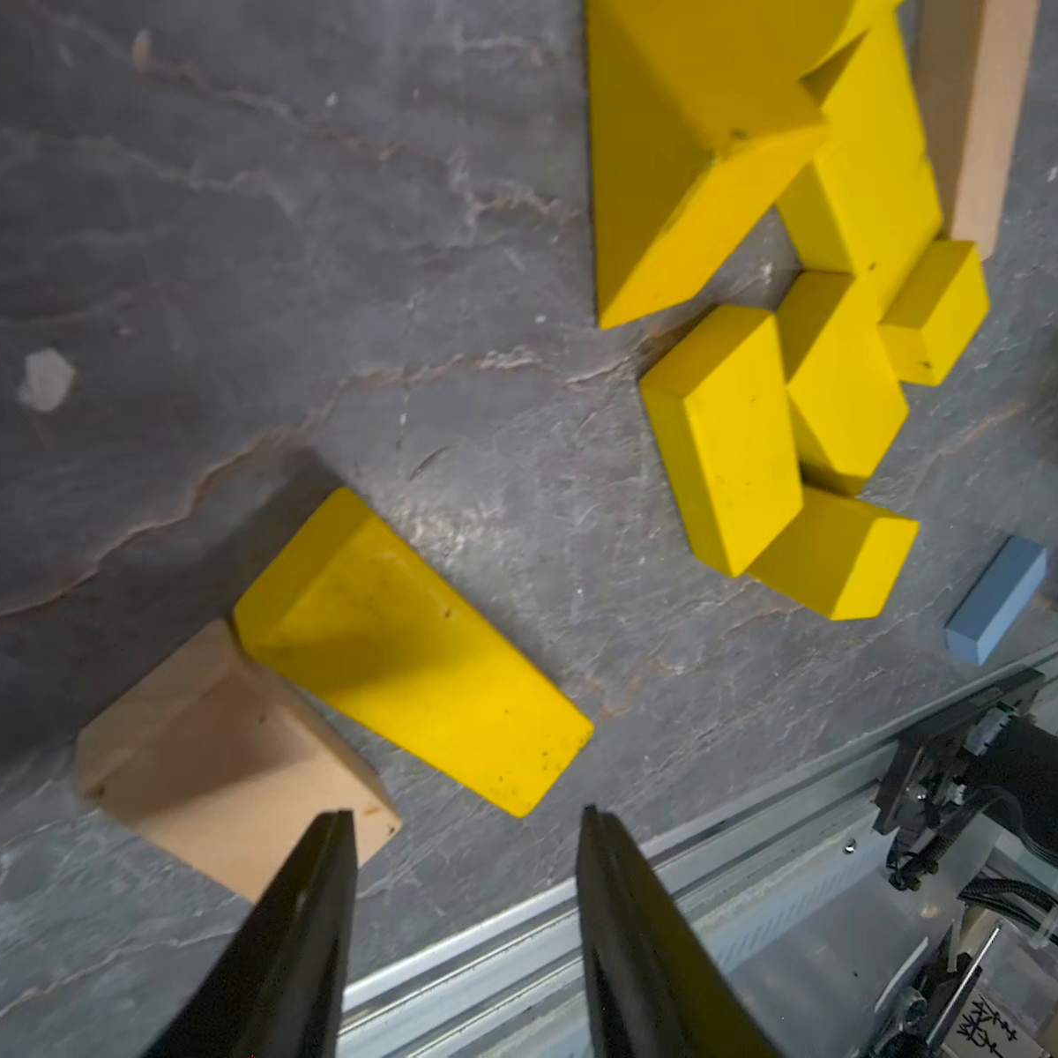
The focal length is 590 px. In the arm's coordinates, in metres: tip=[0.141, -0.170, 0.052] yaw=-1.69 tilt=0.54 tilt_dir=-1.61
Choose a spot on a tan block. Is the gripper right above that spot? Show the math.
Tan block: pixel (230, 760)
Spot straight below the gripper: (393, 743)
Gap right in the image ≈ -0.028 m
Gap up in the image ≈ 0.009 m (measured parallel to the ground, though from here the point appears below the landing spot)
Image right, in the arm's axes = (cos(yaw), sin(yaw)) = (cos(-1.69), sin(-1.69)) = (-0.119, -0.993)
Image up, in the arm's axes = (-sin(yaw), cos(yaw)) = (0.993, -0.119)
Move = gap right × image right + gap up × image up = -0.028 × (-0.119, -0.993) + 0.009 × (0.993, -0.119) = (0.012, 0.027) m
Target = tip + move = (0.141, -0.170) + (0.012, 0.027) = (0.153, -0.143) m
Length of the move = √(0.012² + 0.027²) = 0.030 m
Lined up (within 0.02 m)? 0.030 ≥ 0.02, so no
